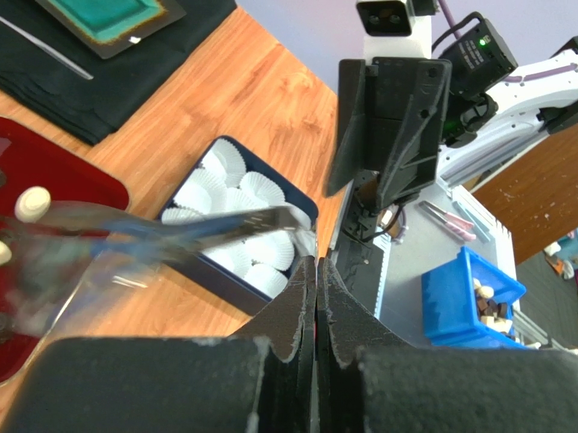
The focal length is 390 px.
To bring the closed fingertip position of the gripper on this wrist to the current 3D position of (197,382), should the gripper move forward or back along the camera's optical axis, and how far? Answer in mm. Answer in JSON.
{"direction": "back", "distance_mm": 117}

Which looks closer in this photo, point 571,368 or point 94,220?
point 571,368

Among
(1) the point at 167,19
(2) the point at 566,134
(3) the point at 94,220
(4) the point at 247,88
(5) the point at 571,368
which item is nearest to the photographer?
(5) the point at 571,368

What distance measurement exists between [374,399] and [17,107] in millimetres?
545

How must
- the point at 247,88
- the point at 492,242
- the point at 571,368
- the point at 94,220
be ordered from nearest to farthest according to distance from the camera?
the point at 571,368 → the point at 94,220 → the point at 247,88 → the point at 492,242

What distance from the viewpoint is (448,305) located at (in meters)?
0.665

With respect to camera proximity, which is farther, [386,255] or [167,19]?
[386,255]

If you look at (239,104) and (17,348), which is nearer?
(17,348)

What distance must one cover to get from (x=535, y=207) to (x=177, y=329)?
8.540 ft

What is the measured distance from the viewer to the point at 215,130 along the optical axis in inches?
24.24

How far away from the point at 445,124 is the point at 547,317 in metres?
3.220

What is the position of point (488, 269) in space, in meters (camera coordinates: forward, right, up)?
(0.724, 0.386, -0.103)

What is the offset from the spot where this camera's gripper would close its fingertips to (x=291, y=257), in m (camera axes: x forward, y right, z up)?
(0.408, -0.006, -0.037)

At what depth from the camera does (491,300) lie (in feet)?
2.541

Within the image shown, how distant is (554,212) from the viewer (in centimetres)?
238.4

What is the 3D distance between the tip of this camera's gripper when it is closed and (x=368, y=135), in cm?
22.6

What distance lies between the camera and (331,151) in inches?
30.52

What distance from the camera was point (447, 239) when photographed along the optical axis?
34.84 inches

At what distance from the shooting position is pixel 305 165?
0.707 meters

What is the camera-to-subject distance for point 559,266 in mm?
3398

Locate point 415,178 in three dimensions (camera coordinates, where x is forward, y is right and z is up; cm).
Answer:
(33.2, 11.0, 3.3)

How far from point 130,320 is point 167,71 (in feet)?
1.211

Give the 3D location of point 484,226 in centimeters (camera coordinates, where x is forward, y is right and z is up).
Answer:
(101.6, 53.0, -2.7)

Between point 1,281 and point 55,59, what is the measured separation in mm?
284

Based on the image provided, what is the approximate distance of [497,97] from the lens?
17.84 inches

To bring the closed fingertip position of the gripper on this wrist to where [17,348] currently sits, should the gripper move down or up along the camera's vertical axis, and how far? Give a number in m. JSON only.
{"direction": "down", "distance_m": 0.097}

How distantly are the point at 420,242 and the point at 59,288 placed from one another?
2.148 feet
